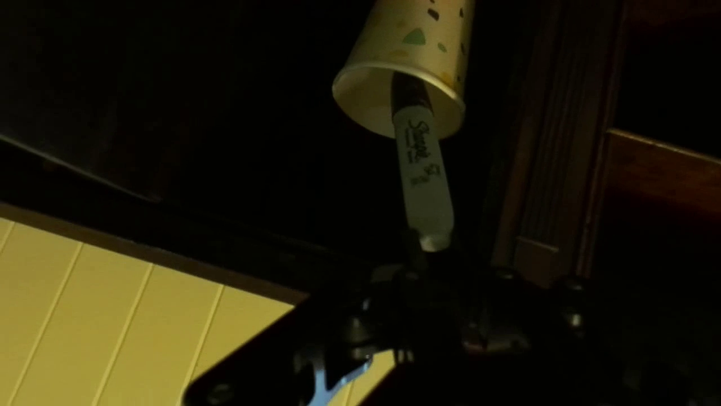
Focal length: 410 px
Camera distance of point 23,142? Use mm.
about 133 millimeters
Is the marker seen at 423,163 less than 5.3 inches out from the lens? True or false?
false
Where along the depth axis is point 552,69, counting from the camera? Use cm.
about 22.4 centimeters
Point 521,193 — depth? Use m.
about 0.211 meters
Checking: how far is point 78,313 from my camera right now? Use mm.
about 411 millimeters
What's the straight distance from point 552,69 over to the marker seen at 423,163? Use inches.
about 4.2 inches
